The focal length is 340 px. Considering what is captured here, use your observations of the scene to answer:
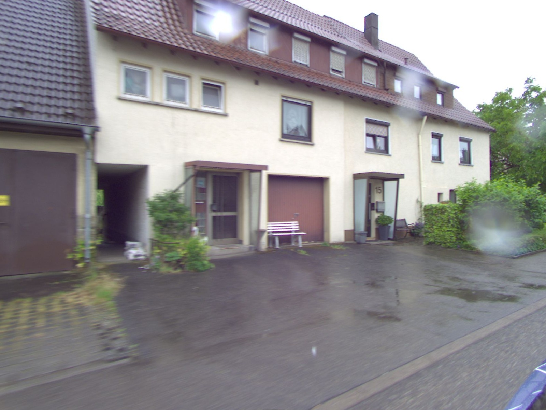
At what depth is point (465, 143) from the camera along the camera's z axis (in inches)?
668

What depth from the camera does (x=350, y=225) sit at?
1214cm

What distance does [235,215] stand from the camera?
1006 cm

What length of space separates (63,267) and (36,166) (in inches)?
86.1

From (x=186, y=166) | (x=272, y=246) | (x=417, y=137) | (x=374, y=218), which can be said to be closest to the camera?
(x=186, y=166)

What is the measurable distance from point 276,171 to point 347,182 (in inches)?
120

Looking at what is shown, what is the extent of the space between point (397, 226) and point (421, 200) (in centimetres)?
184

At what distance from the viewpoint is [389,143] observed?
43.8ft

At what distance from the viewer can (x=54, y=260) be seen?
748cm

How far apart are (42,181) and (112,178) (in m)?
5.69

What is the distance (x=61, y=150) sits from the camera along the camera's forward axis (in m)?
7.55

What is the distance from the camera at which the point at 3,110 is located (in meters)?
6.74

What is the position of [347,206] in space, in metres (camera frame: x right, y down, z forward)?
(2.66, 0.05, 12.09)

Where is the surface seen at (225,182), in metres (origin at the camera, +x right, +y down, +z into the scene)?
(-1.38, -0.62, 9.79)

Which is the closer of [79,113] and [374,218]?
[79,113]

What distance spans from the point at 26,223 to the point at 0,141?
171cm

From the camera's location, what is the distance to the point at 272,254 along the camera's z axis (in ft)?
30.1

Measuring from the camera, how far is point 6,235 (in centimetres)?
701

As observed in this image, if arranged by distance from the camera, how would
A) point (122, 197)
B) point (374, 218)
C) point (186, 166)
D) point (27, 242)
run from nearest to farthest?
point (27, 242), point (186, 166), point (122, 197), point (374, 218)

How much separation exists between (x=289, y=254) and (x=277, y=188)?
7.90ft

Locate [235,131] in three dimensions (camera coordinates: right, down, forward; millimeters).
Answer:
(-1066, -2046, 9734)

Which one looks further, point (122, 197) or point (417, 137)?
point (417, 137)
